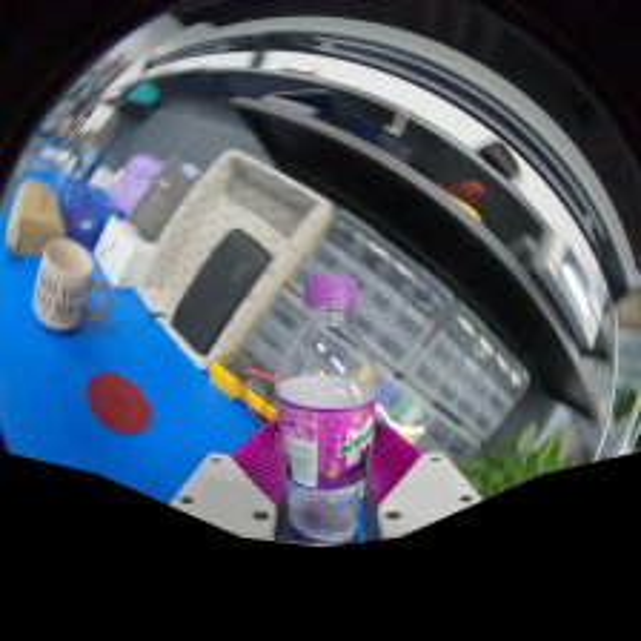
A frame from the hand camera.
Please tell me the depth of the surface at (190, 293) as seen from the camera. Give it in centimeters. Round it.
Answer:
39 centimeters
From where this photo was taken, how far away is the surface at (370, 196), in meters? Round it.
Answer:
0.46 meters
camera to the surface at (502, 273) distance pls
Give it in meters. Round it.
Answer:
0.32 meters
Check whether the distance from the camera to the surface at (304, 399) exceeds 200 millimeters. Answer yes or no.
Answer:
no
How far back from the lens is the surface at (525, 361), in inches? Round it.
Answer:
21 inches
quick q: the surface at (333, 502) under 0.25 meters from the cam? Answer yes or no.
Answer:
yes
